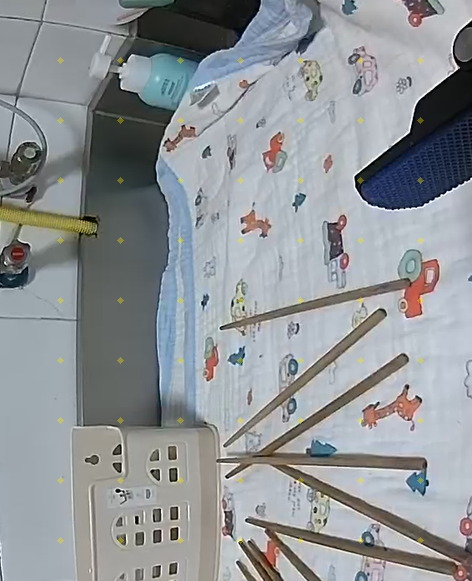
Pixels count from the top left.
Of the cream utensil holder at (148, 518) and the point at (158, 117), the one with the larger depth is the point at (158, 117).
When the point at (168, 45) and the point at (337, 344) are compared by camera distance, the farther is the point at (168, 45).
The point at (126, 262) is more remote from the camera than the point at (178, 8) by 152 millimetres.
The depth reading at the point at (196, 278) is 600 millimetres.
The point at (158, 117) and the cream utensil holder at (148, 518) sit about 549 millimetres from each other.
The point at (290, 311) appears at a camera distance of 438 millimetres.
